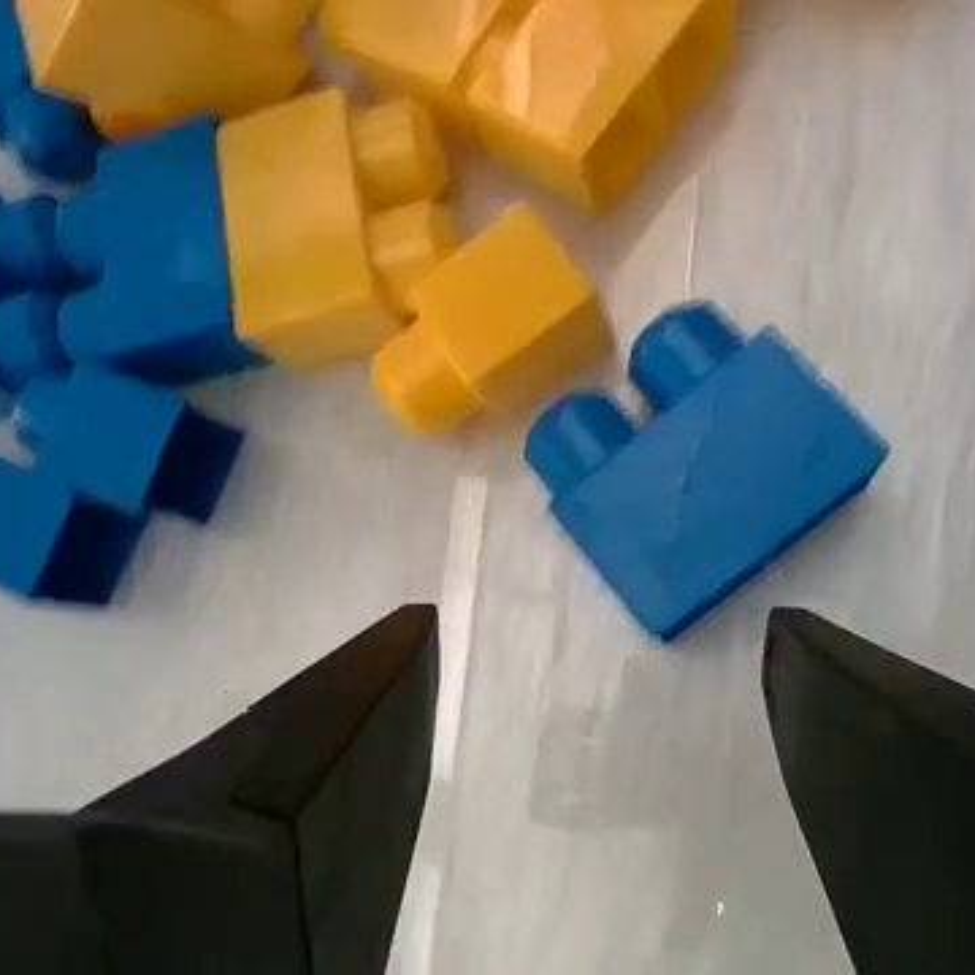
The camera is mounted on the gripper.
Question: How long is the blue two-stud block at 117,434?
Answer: 5.9 cm

